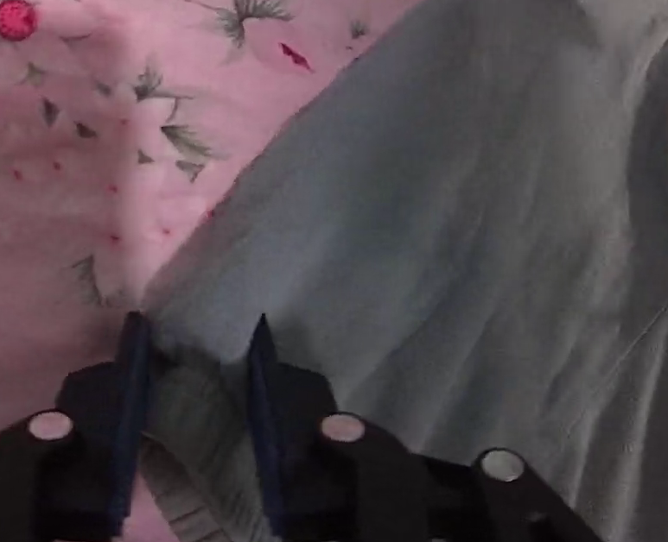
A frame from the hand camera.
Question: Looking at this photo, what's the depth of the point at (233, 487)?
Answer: about 114mm

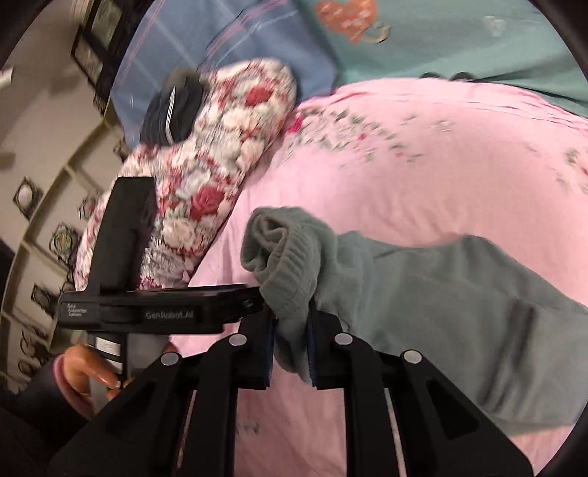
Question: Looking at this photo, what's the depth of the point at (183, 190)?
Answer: about 377mm

